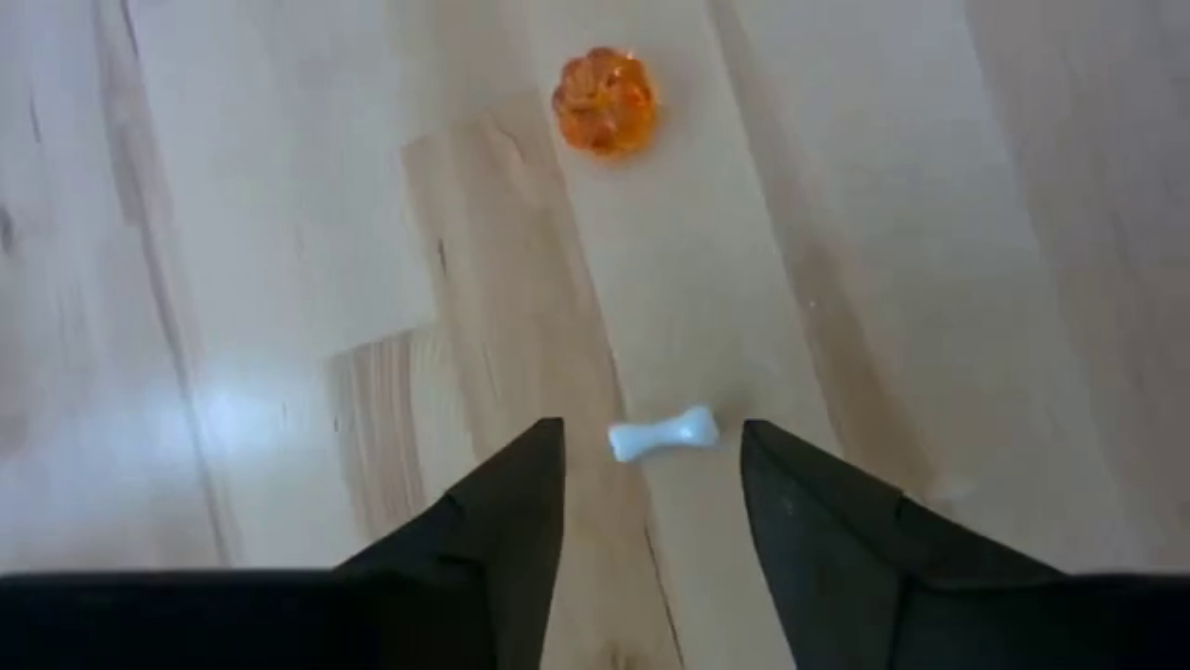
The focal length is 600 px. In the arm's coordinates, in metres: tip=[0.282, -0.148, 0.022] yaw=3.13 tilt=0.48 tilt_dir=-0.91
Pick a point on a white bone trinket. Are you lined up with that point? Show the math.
White bone trinket: pixel (664, 432)
Going straight down, the gripper lands at: (684, 428)
Gap right in the picture ≈ -0.005 m
Gap up in the picture ≈ -0.001 m
Picture right, in the arm's axes = (cos(yaw), sin(yaw)) = (cos(3.13), sin(3.13)) = (-1.000, 0.012)
Picture up, in the arm's axes = (-sin(yaw), cos(yaw)) = (-0.012, -1.000)
Move = gap right × picture right + gap up × picture up = -0.005 × (-1.000, 0.012) + (-0.001) × (-0.012, -1.000) = (0.005, 0.001) m
Target = tip + move = (0.282, -0.148) + (0.005, 0.001) = (0.287, -0.147) m
Distance to move = √(0.005² + 0.001²) = 0.005 m
Lined up (within 0.02 m)? 0.005 < 0.02, so yes
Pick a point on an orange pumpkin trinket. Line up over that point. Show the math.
Orange pumpkin trinket: pixel (605, 101)
Going straight down, the gripper lands at: (684, 428)
Gap right in the picture ≈ -0.016 m
Gap up in the picture ≈ 0.073 m
Picture right, in the arm's axes = (cos(yaw), sin(yaw)) = (cos(3.13), sin(3.13)) = (-1.000, 0.012)
Picture up, in the arm's axes = (-sin(yaw), cos(yaw)) = (-0.012, -1.000)
Move = gap right × picture right + gap up × picture up = -0.016 × (-1.000, 0.012) + 0.073 × (-0.012, -1.000) = (0.015, -0.073) m
Target = tip + move = (0.282, -0.148) + (0.015, -0.073) = (0.297, -0.221) m
Distance to move = √(0.015² + (-0.073)²) = 0.075 m
Already lined up (within 0.02 m)? 0.075 ≥ 0.02, so no
